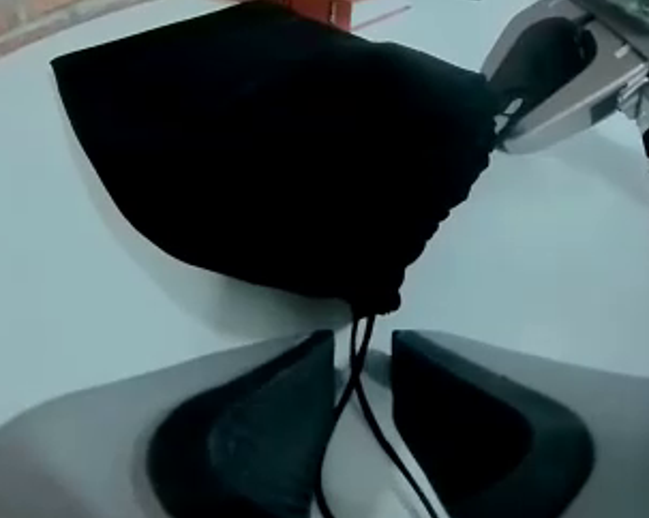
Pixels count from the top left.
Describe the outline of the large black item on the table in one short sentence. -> It has a pointed corner at the upper left, a curved lower edge and a gathered, wavy right edge.
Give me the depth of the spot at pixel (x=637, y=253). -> 5.7 inches
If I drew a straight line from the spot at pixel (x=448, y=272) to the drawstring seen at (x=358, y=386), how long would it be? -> 2.4 inches
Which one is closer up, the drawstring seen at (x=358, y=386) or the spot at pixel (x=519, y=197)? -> the drawstring seen at (x=358, y=386)
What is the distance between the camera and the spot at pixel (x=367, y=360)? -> 5.1 inches
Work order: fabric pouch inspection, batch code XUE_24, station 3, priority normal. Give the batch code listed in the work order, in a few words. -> Batch code XUE_24
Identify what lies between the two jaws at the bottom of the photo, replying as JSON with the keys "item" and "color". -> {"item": "thin cords", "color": "black"}
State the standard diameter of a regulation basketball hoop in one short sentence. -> A regulation basketball hoop is 18 inches (about 46 cm) in diameter.
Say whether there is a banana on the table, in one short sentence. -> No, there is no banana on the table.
